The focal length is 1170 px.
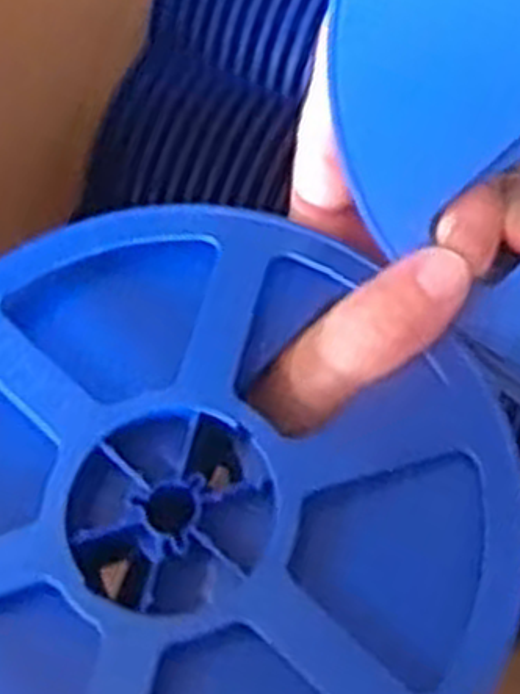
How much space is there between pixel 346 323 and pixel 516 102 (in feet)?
0.237

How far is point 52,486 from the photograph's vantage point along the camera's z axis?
302 mm

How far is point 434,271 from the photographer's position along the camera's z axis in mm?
301

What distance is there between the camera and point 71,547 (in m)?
0.295

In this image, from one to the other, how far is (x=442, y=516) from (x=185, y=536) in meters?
0.064

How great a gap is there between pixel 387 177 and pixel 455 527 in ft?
0.302

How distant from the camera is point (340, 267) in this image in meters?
0.330

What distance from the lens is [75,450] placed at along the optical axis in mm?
304

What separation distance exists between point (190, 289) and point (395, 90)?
3.03 inches

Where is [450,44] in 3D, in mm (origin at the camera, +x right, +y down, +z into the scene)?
(49, -77, 295)

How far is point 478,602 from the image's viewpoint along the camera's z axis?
0.277 metres

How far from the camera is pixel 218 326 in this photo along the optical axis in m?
0.315

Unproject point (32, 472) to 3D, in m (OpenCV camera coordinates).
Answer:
(-0.058, 0.032, 0.308)

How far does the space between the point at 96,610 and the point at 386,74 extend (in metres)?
0.152

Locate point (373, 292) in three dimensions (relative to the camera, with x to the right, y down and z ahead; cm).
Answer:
(3.0, -1.4, 30.7)

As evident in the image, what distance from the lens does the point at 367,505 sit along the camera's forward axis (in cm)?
29.5

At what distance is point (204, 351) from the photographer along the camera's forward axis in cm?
31.1

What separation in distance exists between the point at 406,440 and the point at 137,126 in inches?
20.29
